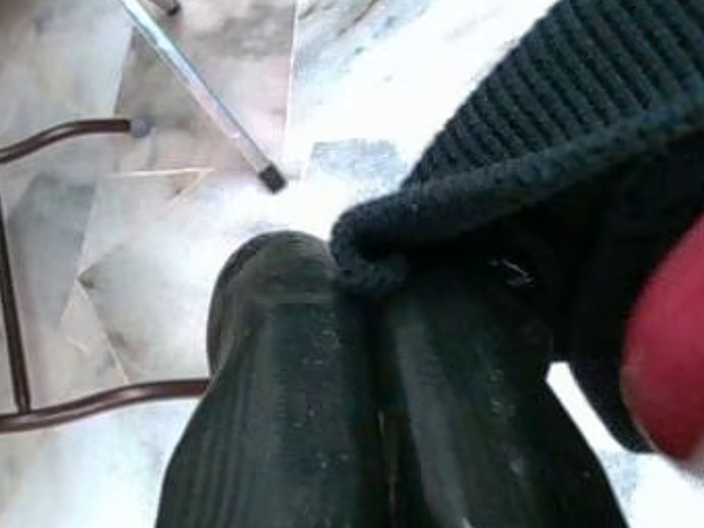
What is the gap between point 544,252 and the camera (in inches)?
3.12

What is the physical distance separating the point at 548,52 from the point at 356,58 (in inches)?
37.74

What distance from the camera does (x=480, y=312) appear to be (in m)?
0.07

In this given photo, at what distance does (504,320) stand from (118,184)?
1.05m

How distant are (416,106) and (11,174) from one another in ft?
1.98

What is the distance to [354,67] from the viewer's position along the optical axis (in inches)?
39.28

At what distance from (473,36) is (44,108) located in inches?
25.40

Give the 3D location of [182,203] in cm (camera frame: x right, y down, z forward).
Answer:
(-20.8, -7.2, 100.5)

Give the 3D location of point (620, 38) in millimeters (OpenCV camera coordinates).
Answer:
(22, -18, 68)

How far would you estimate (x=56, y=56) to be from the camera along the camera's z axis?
123.9 centimetres

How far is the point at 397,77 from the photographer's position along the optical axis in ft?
3.16

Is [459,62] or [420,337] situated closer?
[420,337]

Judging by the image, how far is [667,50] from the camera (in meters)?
0.07

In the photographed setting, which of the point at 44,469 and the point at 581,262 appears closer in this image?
the point at 581,262

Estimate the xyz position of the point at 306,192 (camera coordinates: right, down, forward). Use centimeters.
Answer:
(-5.2, -7.9, 94.0)

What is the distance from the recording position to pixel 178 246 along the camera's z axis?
0.97 meters

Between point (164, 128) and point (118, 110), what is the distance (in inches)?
3.92

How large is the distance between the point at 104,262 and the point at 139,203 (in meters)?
0.09

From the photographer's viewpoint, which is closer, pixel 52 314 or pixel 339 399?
pixel 339 399

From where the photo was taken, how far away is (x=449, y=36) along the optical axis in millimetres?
961

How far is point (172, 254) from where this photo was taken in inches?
38.32
